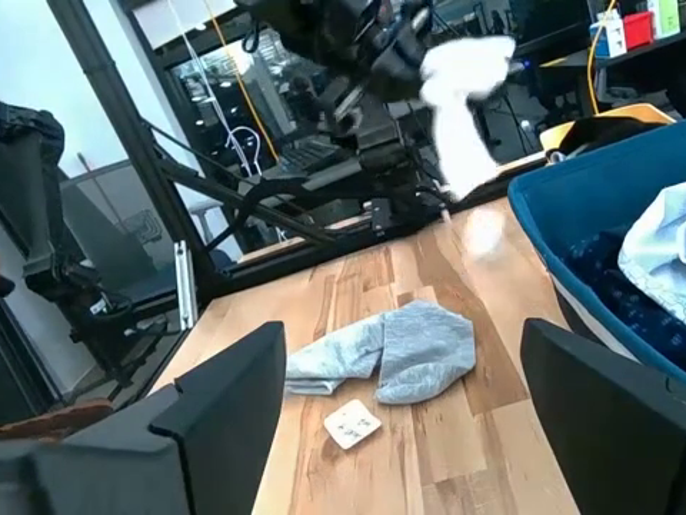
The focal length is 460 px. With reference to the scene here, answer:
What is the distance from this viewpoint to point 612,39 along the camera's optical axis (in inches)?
83.50

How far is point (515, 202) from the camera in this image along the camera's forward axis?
0.323 meters

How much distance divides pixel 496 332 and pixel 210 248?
0.526 m

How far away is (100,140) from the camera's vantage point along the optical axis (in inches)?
114.62

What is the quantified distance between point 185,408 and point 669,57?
2.943m

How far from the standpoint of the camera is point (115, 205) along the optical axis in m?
2.773

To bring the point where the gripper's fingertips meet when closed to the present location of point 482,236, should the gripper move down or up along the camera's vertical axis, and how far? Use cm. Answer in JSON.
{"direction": "up", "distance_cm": 4.7}

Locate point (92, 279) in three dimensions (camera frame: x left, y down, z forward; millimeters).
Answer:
(445, 39, 846)

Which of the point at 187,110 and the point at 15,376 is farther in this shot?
the point at 187,110

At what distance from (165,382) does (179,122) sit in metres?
3.151

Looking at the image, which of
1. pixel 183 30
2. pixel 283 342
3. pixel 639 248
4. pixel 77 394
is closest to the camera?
pixel 283 342

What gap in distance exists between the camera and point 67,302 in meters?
0.832

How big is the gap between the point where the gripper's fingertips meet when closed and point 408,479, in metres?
0.230

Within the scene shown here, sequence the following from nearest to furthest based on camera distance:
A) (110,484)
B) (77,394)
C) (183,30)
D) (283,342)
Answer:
1. (110,484)
2. (283,342)
3. (77,394)
4. (183,30)

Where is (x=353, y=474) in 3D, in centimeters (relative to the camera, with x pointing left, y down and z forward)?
(-0.8, 15.1, 32.2)

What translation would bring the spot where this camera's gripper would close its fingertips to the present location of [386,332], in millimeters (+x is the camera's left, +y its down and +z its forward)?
(-24, 51, 321)

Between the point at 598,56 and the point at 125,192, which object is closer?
the point at 598,56

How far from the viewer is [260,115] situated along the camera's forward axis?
348.8 centimetres

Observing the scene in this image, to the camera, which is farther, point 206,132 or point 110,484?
point 206,132

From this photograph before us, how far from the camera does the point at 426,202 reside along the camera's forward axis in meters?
0.740

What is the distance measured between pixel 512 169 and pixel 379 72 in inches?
16.40

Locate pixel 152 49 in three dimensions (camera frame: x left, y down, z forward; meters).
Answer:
(1.300, -1.422, 3.225)

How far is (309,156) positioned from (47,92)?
225.7cm

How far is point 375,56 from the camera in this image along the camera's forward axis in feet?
1.528

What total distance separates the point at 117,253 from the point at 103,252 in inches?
2.88

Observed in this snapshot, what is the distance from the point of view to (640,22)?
2.092 meters

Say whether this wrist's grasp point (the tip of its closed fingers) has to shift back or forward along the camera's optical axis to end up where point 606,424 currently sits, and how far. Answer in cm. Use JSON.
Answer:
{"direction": "back", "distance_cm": 3.6}
